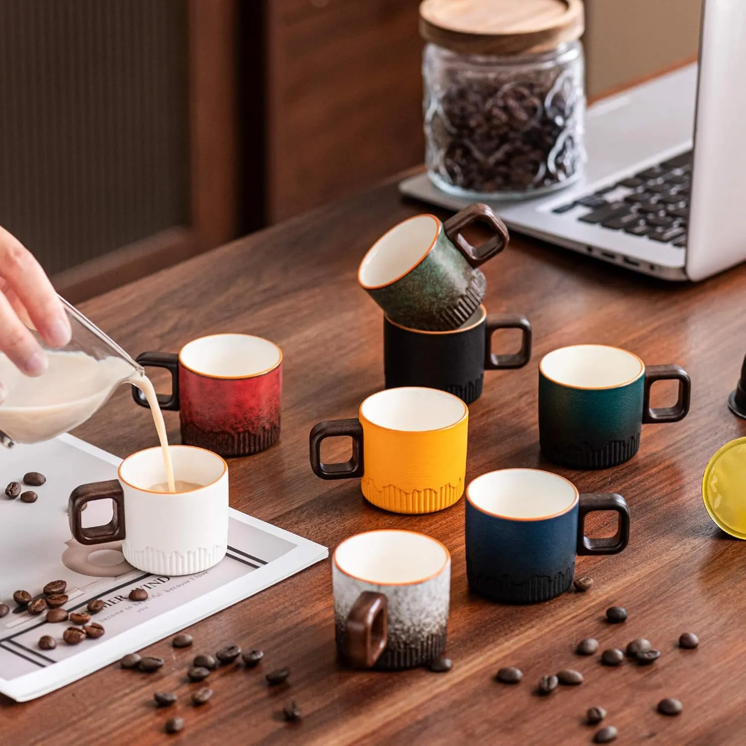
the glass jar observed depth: 1.426 metres
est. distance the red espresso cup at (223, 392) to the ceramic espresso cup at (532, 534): 0.225 metres
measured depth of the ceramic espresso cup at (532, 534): 1.013 metres
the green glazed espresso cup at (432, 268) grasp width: 0.086 metres
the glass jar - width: 0.099 metres
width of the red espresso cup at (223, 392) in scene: 0.086 metres
